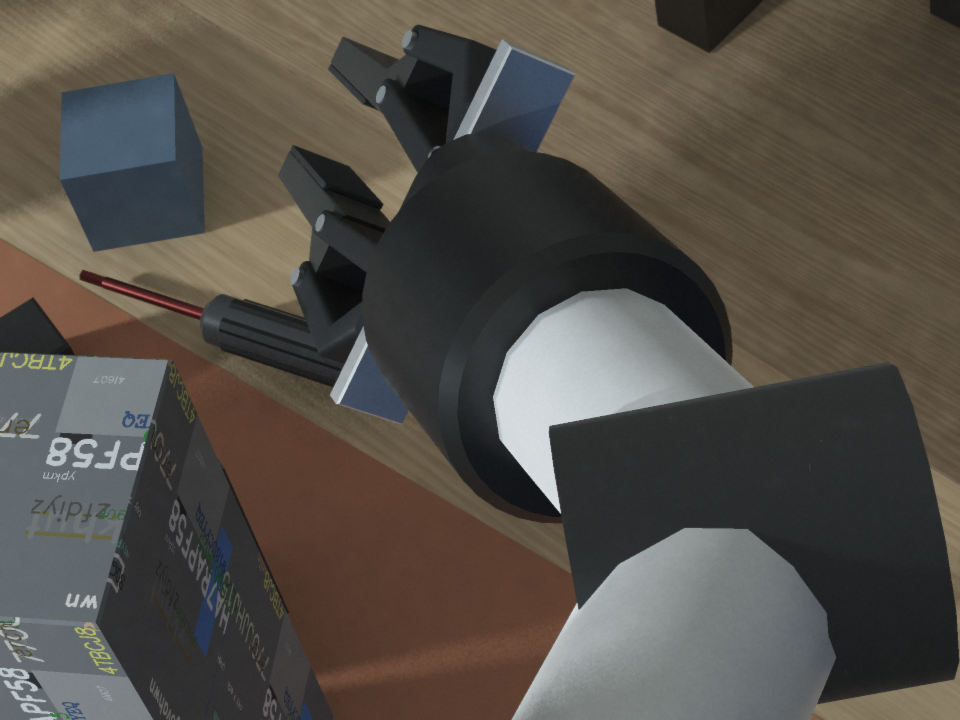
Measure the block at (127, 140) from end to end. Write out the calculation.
True size: about 5.8 cm
Edge pixels: (118, 83), (144, 242)
Size in pixels = sqrt((144 - 118)^2 + (242 - 83)^2) = 161 px
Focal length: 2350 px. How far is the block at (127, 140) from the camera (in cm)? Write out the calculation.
Distance from the camera = focal length * true size / size in pixels = 2350 * 5.8 / 161 = 84.7 cm
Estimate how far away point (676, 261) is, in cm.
47.2
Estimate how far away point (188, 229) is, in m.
0.856
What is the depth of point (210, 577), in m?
0.596
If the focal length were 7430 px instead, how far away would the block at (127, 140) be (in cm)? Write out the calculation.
Distance from the camera = focal length * true size / size in pixels = 7430 * 5.8 / 161 = 267.7 cm
